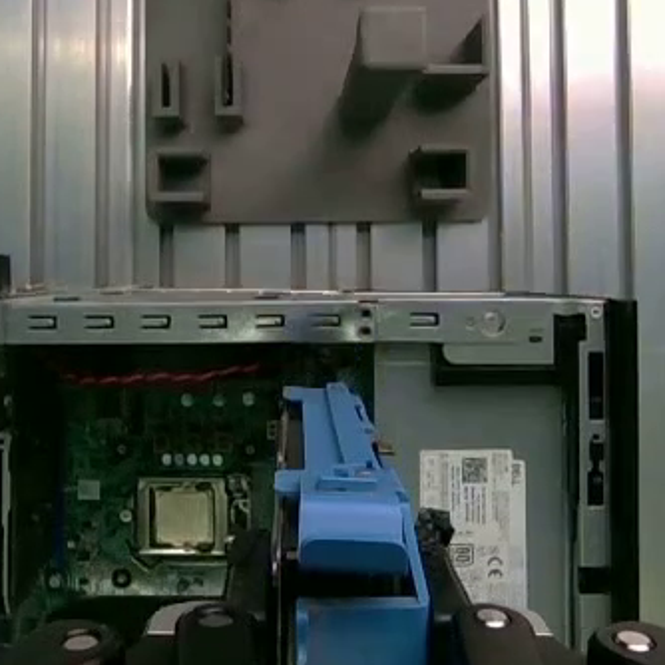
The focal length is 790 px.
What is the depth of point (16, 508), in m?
0.40
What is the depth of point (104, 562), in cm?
45.6
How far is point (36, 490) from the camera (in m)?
0.42
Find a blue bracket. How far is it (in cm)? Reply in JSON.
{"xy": [359, 644], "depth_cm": 12.3}
